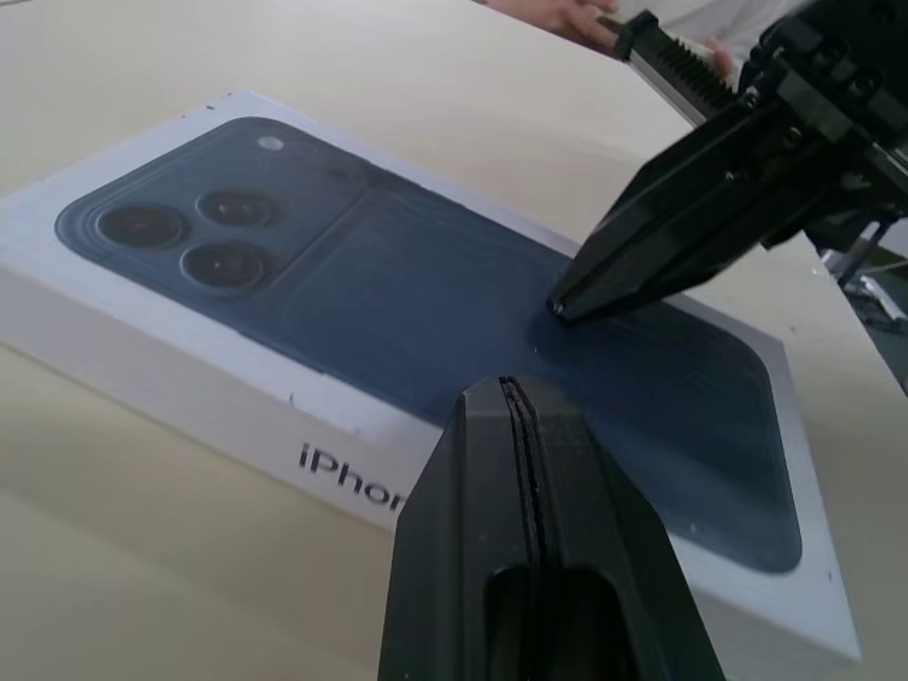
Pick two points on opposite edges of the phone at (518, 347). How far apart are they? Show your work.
Actual span ≈ 16.4 cm
Endpoints: (136, 170), (786, 472)
Apparent span = √((786 − 136)² + (472 − 170)²) = 717 px
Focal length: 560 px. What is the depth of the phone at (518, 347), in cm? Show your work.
Distance = focal length × actual span ÷ apparent span = 560 × 16.4 ÷ 717 = 12.8 cm
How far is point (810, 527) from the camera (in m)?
0.113
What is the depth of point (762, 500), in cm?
11.5
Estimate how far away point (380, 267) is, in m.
0.131
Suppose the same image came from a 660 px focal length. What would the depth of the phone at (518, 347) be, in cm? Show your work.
Distance = focal length × actual span ÷ apparent span = 660 × 16.4 ÷ 717 = 15.1 cm
